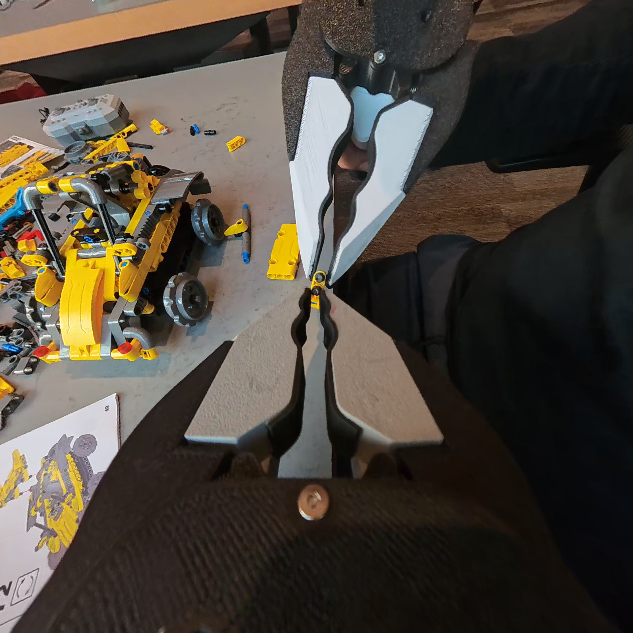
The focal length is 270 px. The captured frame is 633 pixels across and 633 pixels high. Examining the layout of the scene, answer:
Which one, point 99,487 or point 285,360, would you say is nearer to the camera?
point 99,487

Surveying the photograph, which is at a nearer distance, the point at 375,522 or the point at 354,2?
the point at 375,522

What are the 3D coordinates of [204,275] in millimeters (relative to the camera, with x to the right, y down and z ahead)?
(-100, -36, 235)

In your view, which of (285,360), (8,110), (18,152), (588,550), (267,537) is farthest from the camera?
(8,110)

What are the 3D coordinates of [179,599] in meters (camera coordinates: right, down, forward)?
(-0.020, 0.042, 0.039)

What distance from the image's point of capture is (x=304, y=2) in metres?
0.131

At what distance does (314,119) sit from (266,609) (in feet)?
0.576

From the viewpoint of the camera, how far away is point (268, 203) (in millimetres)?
269

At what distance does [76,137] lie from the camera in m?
0.377

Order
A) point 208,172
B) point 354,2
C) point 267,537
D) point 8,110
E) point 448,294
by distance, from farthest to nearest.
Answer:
1. point 8,110
2. point 208,172
3. point 448,294
4. point 354,2
5. point 267,537

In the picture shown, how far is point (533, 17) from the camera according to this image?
6.052ft

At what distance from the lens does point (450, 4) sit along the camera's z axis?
12.1 centimetres

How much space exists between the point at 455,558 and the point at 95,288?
224mm

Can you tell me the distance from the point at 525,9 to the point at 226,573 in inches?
130.45

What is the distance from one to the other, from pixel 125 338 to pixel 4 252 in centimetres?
25.3

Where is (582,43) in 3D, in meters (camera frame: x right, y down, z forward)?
(0.201, -0.206, 0.201)

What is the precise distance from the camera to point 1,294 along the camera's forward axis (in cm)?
25.1

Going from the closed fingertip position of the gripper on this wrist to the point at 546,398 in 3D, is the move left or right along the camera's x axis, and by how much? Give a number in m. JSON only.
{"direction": "right", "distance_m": 0.139}

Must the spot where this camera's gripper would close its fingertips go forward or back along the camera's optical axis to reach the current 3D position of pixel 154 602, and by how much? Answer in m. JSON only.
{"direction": "back", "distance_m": 0.113}

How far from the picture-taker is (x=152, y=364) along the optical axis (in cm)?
20.0

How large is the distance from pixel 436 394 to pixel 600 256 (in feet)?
0.483

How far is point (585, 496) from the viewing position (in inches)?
5.69

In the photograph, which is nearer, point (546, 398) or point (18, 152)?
point (546, 398)

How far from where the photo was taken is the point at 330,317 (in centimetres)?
10.8

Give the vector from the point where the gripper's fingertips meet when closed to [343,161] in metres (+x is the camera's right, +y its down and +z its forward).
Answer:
(0.021, -0.103, 0.050)

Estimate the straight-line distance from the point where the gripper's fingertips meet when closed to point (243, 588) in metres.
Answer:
0.126
